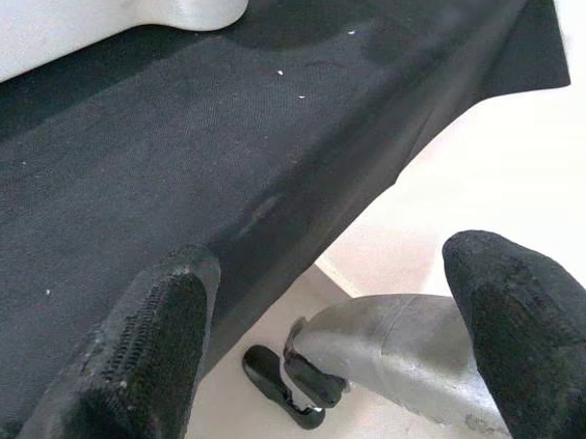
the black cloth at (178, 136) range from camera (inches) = 6.9
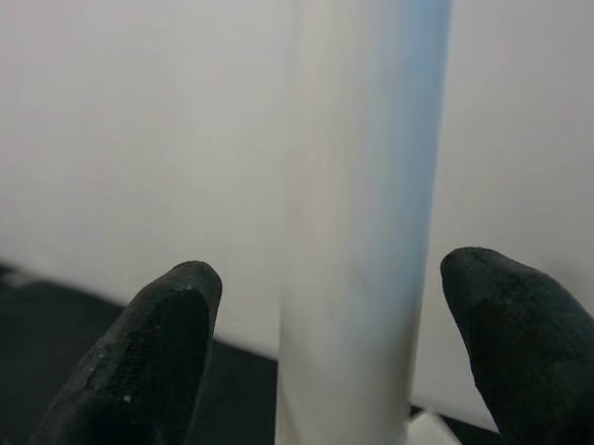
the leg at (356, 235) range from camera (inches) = 3.5
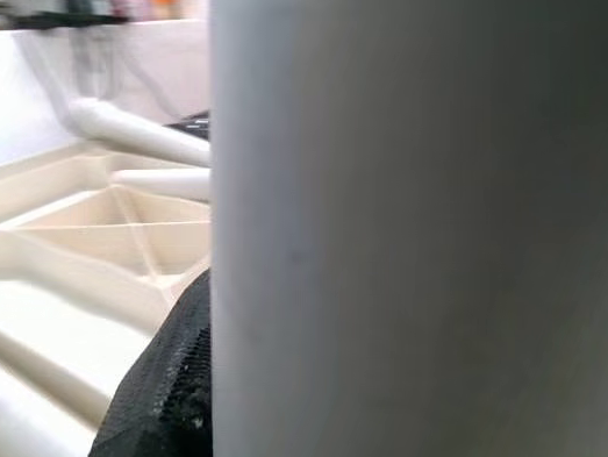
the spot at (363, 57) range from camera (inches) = 1.7
